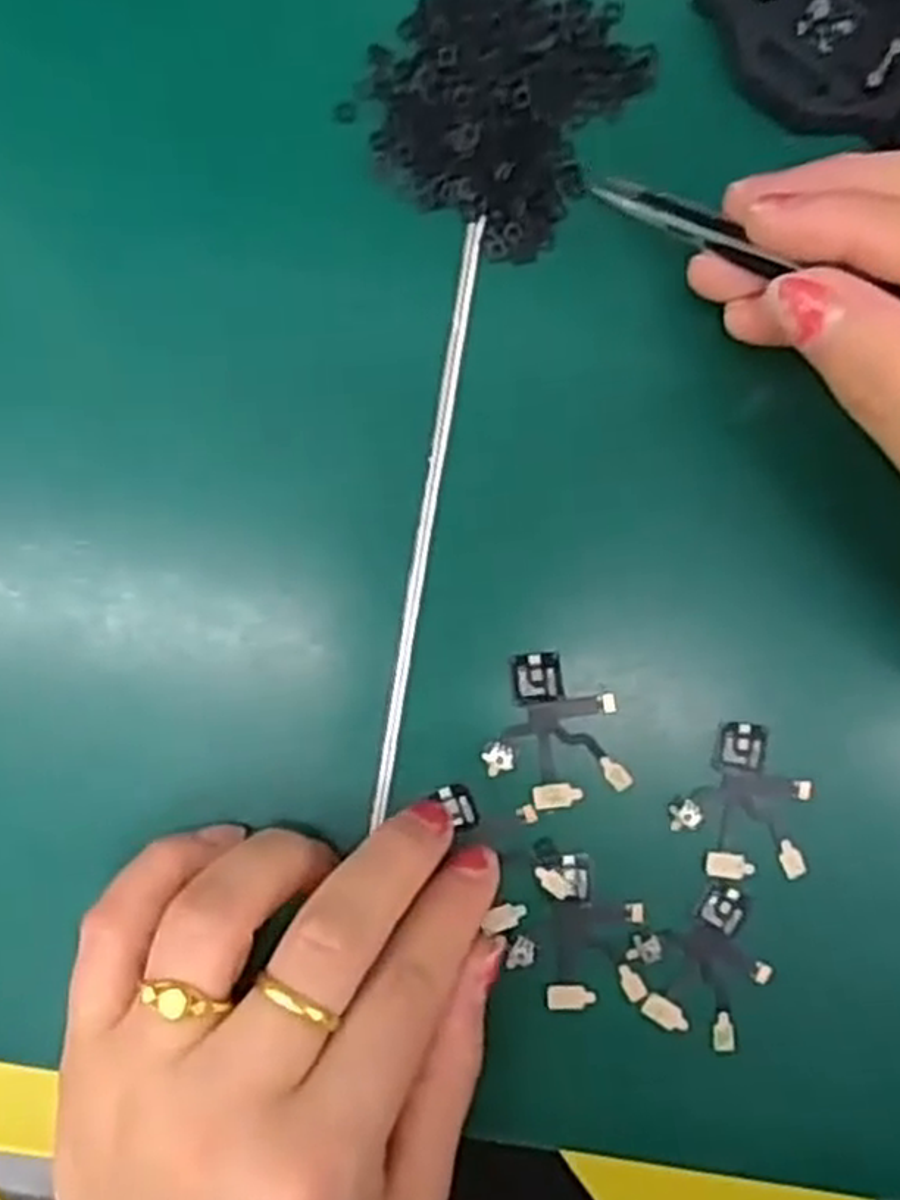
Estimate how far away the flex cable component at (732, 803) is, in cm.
24.7
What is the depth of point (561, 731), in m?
0.244
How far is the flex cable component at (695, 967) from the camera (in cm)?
24.7
